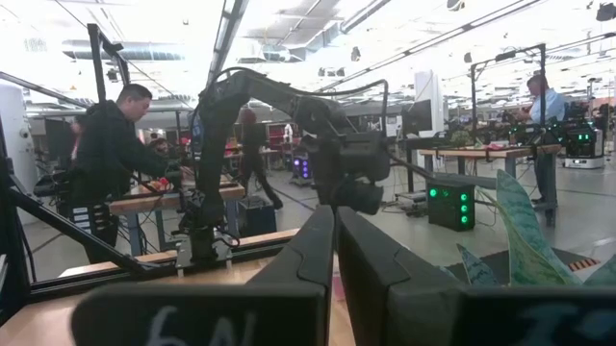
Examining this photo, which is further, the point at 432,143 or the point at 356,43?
the point at 356,43

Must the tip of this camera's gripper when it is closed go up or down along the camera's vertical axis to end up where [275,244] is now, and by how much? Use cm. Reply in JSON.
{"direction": "down", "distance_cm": 17.9}

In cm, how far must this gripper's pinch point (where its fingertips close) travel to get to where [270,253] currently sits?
71.5

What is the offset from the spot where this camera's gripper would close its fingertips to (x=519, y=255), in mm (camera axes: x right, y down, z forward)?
(133, 39, 100)

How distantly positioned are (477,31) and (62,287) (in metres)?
5.168

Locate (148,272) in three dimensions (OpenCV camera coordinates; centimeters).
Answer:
(-36.9, 23.8, 72.5)

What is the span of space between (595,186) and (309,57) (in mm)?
4255

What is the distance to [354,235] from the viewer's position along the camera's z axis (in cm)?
8.2

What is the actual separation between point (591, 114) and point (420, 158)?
90.18 inches

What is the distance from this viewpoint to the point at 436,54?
459.8 cm

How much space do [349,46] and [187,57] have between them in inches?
99.04

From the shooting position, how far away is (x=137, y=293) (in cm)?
3.4

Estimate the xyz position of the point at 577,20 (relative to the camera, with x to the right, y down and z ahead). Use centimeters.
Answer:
(347.1, -191.9, 396.7)

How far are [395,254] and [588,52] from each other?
553.6 cm

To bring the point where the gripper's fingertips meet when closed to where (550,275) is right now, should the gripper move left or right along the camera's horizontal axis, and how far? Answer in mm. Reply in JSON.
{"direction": "right", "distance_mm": 134}

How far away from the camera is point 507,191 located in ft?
0.788

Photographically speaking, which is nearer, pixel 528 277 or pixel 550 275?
pixel 550 275

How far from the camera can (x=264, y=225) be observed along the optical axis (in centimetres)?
269.9

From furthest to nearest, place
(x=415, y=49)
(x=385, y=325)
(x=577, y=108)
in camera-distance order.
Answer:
(x=415, y=49) → (x=577, y=108) → (x=385, y=325)

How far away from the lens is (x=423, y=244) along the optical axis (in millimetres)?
2640

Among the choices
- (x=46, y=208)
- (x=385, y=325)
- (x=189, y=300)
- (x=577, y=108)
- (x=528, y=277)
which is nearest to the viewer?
(x=189, y=300)

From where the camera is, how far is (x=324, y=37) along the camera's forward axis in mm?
4971

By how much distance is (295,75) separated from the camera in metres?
5.112

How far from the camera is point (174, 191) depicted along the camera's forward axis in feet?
7.091

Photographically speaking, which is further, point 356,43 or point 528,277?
point 356,43

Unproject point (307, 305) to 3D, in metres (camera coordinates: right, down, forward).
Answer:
(0.000, 0.015, 0.034)

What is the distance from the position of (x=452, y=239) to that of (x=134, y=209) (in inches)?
98.13
